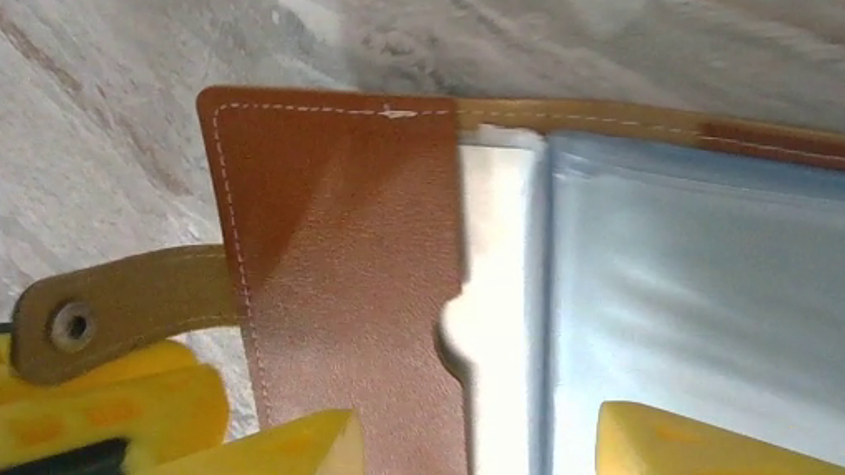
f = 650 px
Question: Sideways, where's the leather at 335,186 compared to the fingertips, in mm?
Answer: left by 29

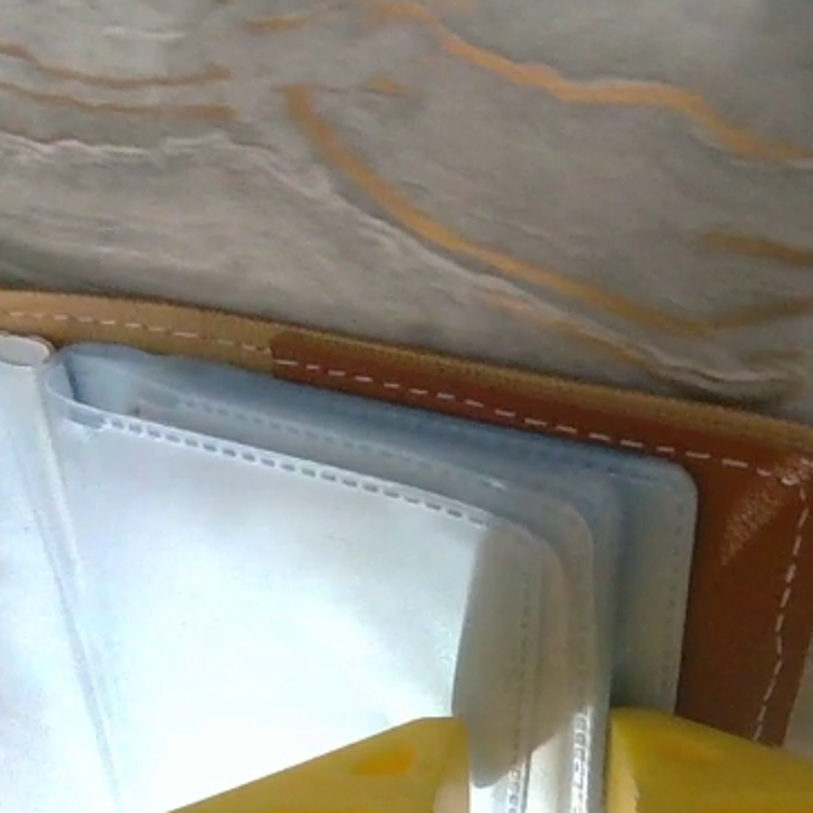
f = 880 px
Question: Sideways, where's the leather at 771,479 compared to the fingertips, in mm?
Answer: right by 20

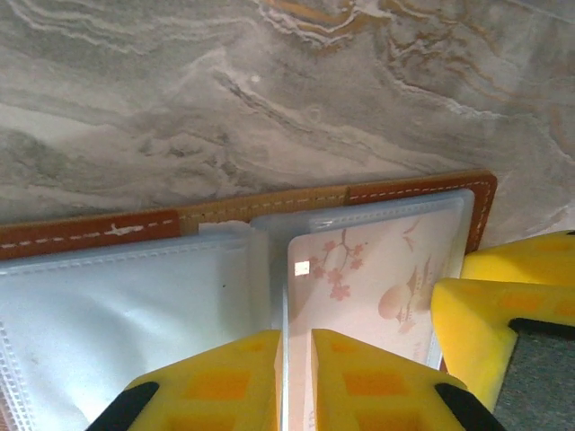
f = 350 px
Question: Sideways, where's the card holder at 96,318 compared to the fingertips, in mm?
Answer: left by 45

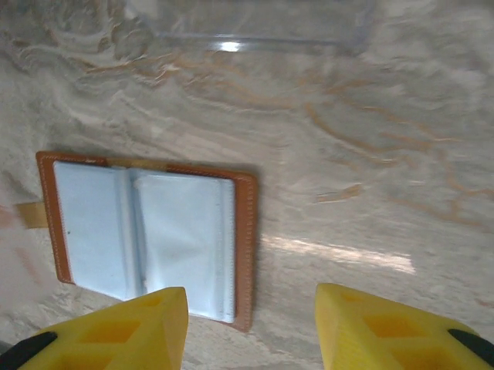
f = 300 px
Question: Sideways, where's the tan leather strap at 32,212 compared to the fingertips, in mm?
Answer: left by 170

